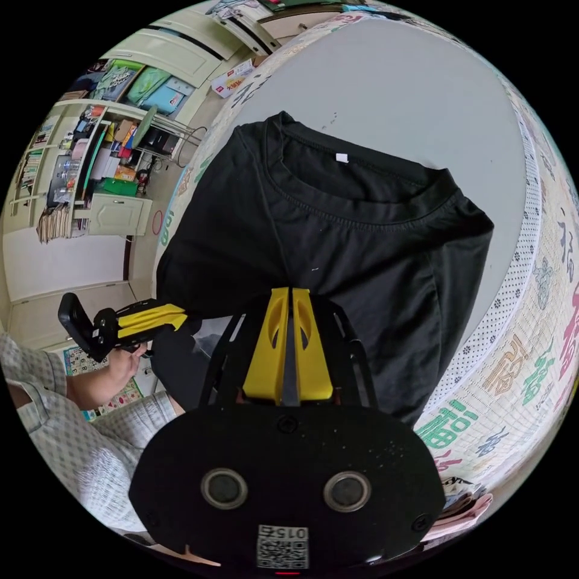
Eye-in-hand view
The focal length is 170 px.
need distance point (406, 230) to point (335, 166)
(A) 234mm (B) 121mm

B

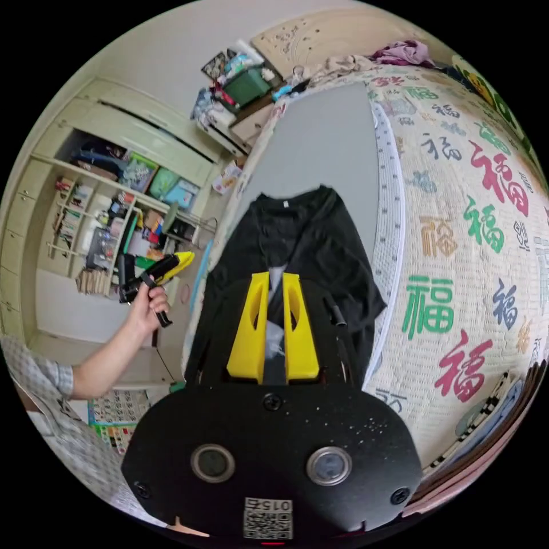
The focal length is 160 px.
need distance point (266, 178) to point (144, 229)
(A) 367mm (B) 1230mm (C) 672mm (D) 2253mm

D

